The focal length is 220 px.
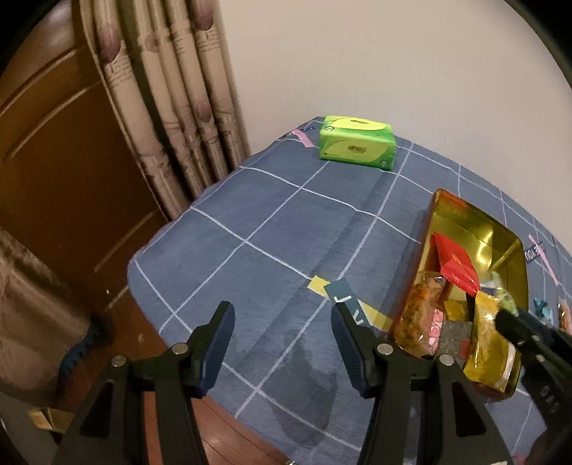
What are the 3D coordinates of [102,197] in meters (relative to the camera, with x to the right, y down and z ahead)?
(-0.631, -0.173, 0.564)

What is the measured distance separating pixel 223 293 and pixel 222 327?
14.7cm

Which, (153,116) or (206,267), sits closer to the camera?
(206,267)

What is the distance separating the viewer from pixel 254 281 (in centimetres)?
24.0

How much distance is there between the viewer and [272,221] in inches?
11.48

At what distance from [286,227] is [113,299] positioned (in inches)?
38.89

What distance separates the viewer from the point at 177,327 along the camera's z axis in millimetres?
212

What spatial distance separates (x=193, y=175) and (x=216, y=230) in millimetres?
524

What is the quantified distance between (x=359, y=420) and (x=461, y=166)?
526 mm

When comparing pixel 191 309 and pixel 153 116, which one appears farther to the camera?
pixel 153 116

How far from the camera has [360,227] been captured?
0.885 ft

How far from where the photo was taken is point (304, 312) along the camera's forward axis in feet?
0.694

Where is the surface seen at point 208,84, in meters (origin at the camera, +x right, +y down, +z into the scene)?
(-0.251, -0.549, 0.565)

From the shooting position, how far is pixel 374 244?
0.827 feet

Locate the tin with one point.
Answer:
(500, 236)

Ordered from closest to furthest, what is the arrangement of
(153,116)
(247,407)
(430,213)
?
1. (247,407)
2. (430,213)
3. (153,116)

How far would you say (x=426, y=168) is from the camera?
0.345 metres

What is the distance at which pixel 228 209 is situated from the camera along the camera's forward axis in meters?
0.314
